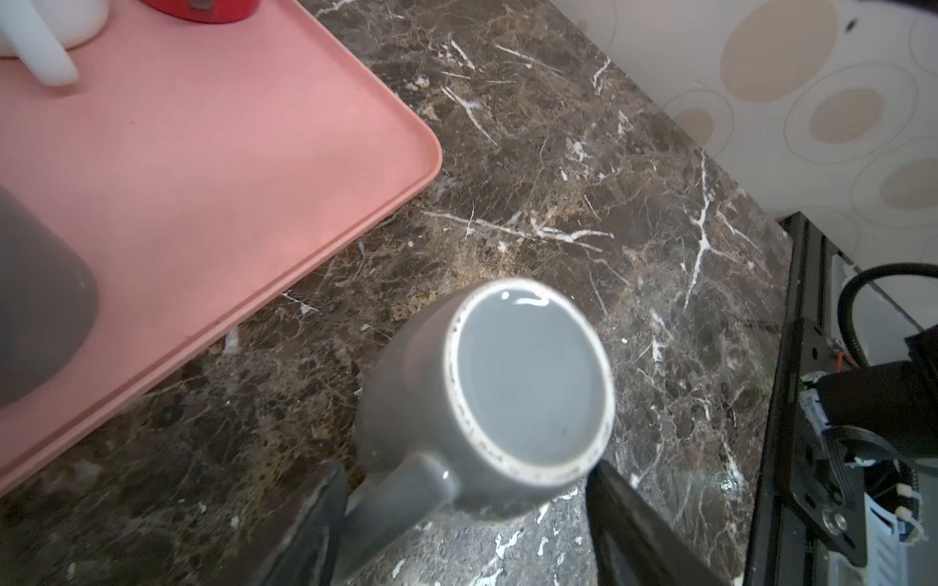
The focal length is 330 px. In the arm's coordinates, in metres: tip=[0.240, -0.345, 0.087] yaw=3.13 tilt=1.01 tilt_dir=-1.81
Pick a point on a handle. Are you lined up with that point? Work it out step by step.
Handle: pixel (421, 487)
Going straight down, the gripper lands at: (462, 483)
Error right in the picture ≈ -0.015 m
Error up in the picture ≈ -0.001 m
Picture right, in the arm's axes = (cos(yaw), sin(yaw)) = (cos(3.13), sin(3.13)) = (-1.000, 0.012)
Picture up, in the arm's axes = (-sin(yaw), cos(yaw)) = (-0.012, -1.000)
Move = error right * picture right + error up * picture up = -0.015 * (-1.000, 0.012) + (-0.001) * (-0.012, -1.000) = (0.015, 0.001) m
New position = tip + move = (0.240, -0.345) + (0.015, 0.001) = (0.255, -0.344) m
Distance to move = sqrt(0.015^2 + 0.001^2) = 0.015 m
Lined up (within 0.02 m)? 0.015 < 0.02, so yes
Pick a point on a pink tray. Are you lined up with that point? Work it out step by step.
Pink tray: pixel (226, 149)
Going straight down, the gripper lands at: (462, 483)
Error right in the picture ≈ -0.120 m
Error up in the picture ≈ 0.161 m
Picture right, in the arm's axes = (cos(yaw), sin(yaw)) = (cos(3.13), sin(3.13)) = (-1.000, 0.012)
Picture up, in the arm's axes = (-sin(yaw), cos(yaw)) = (-0.012, -1.000)
Move = error right * picture right + error up * picture up = -0.120 * (-1.000, 0.012) + 0.161 * (-0.012, -1.000) = (0.118, -0.162) m
New position = tip + move = (0.240, -0.345) + (0.118, -0.162) = (0.358, -0.507) m
Distance to move = sqrt(0.118^2 + (-0.162)^2) = 0.200 m
Lined up (within 0.02 m)? 0.200 >= 0.02, so no
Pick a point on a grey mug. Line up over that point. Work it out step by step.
Grey mug: pixel (486, 404)
Going straight down, the gripper lands at: (462, 483)
Error right in the picture ≈ -0.002 m
Error up in the picture ≈ 0.015 m
Picture right, in the arm's axes = (cos(yaw), sin(yaw)) = (cos(3.13), sin(3.13)) = (-1.000, 0.012)
Picture up, in the arm's axes = (-sin(yaw), cos(yaw)) = (-0.012, -1.000)
Move = error right * picture right + error up * picture up = -0.002 * (-1.000, 0.012) + 0.015 * (-0.012, -1.000) = (0.002, -0.015) m
New position = tip + move = (0.240, -0.345) + (0.002, -0.015) = (0.242, -0.360) m
Distance to move = sqrt(0.002^2 + (-0.015)^2) = 0.015 m
Lined up already (within 0.02 m)? 0.015 < 0.02, so yes
